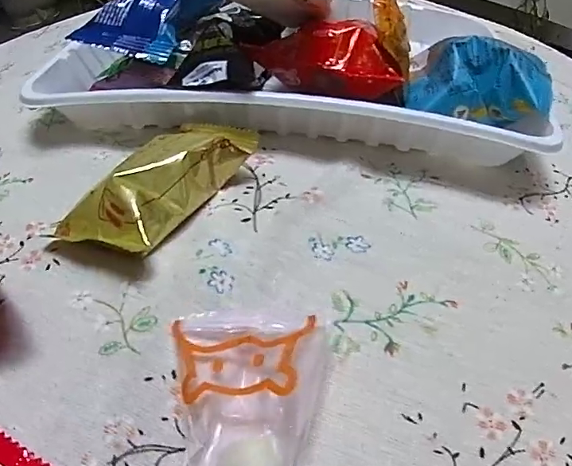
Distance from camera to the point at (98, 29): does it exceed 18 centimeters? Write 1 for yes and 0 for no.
1

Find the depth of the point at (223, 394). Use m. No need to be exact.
Approximately 0.12 meters.

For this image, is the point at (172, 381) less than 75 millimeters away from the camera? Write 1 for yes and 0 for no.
0

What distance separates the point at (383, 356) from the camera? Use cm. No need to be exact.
Roughly 15 centimeters.

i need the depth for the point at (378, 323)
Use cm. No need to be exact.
It's about 16 centimeters away.

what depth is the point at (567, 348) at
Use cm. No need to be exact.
It's 16 centimeters away.

